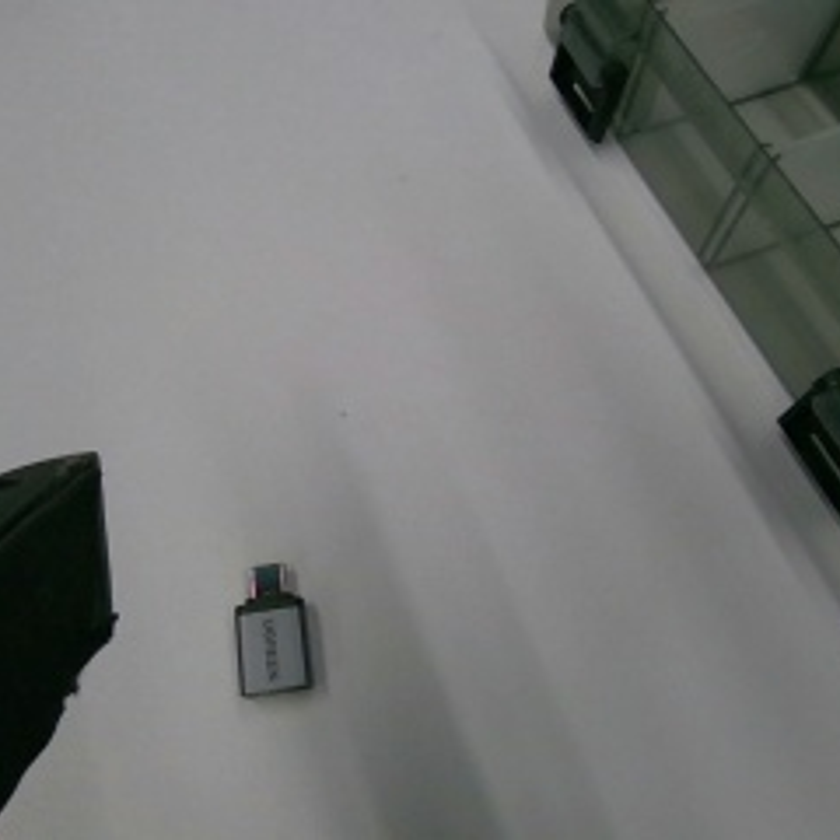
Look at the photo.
Question: The small adapter less wide than 3.2 cm? Return JSON.
Answer: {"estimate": true}

